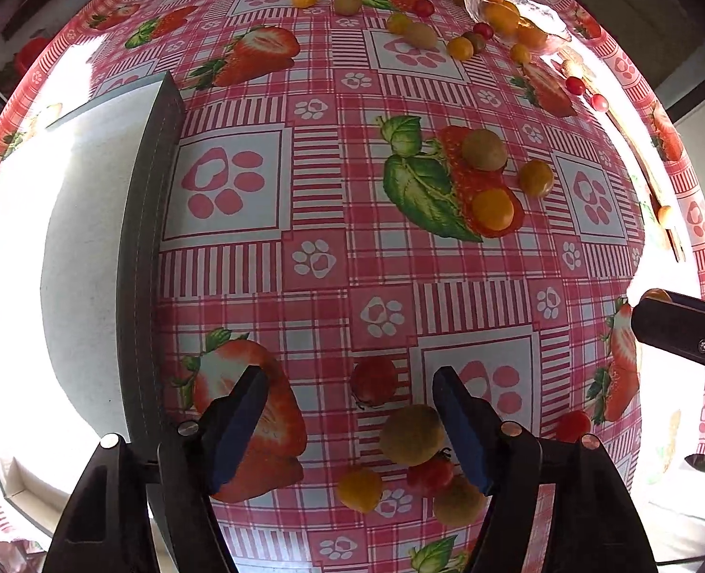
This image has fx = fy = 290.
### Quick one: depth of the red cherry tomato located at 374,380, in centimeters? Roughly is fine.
~12 cm

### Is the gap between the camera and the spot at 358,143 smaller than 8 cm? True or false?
false

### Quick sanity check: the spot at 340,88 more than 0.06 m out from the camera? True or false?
true

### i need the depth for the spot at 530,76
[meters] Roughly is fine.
~0.18 m

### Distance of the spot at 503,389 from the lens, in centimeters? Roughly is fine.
~13 cm

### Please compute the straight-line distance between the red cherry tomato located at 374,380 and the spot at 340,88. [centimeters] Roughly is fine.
~17 cm

